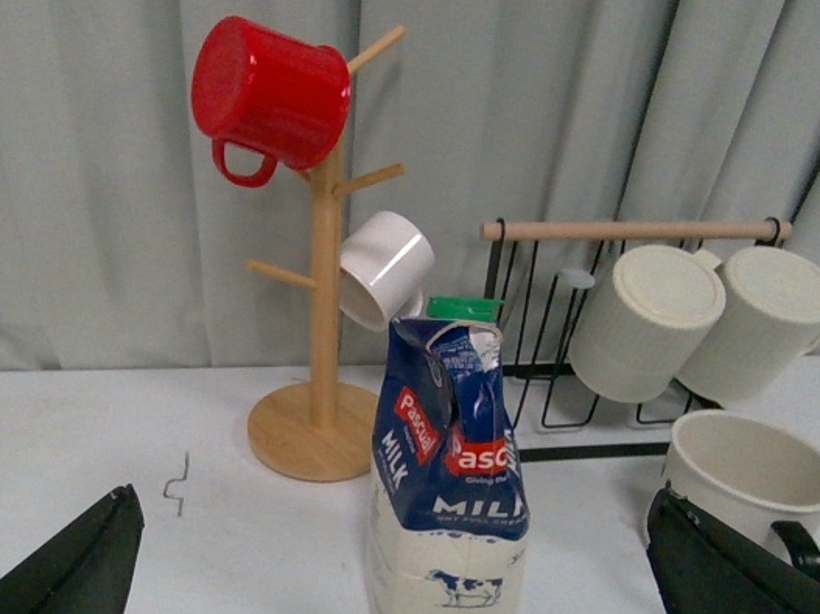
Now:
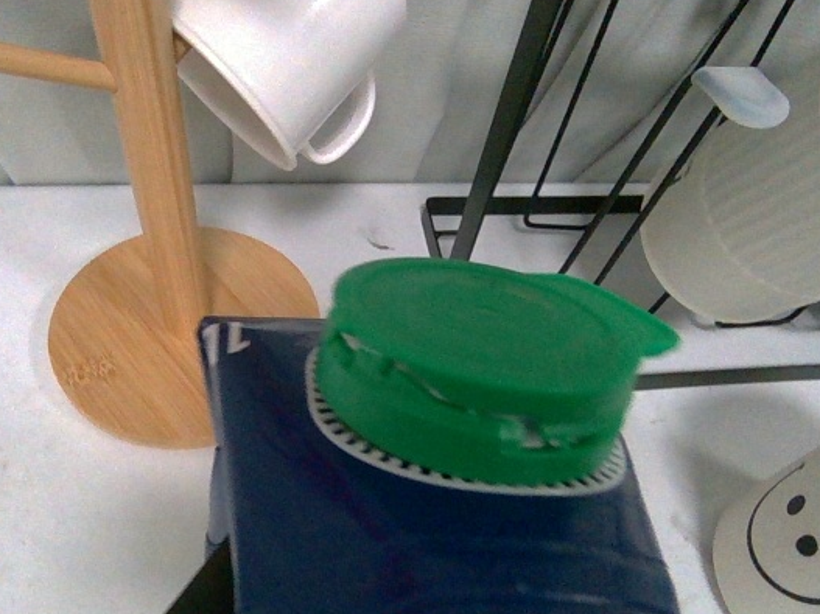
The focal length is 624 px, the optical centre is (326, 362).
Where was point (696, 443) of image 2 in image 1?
[632, 483]
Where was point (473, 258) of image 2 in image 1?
hidden
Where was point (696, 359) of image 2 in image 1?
[629, 443]
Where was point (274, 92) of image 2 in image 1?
[381, 290]
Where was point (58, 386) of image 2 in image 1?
[251, 455]
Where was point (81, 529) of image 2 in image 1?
[273, 516]
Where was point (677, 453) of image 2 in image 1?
[621, 488]
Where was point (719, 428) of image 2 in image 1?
[647, 477]
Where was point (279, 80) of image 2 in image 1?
[383, 285]
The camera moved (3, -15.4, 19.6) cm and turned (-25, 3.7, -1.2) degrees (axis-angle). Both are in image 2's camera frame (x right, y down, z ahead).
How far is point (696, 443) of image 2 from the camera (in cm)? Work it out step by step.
In image 1: (632, 483)
Lens distortion: small
With the camera's turn undone = (632, 483) rotated by (25, -3.7, 1.2) degrees = (586, 213)
Parallax in y = 213 - 443 = -230 px
Pixels from centre = 213 - 362 = -149 px
Depth = (focal length · move down - pixels from centre · move ahead) / parallax = (624 · (-15.4) - (-149) · 19.6) / (-230) = (-9609.6 - (-2920.4)) / (-230) = -6689.2 / (-230) = 29.1 cm
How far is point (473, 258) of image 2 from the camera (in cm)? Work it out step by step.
In image 1: hidden, so can't triangulate
Depth by eye ≈ 34.6 cm
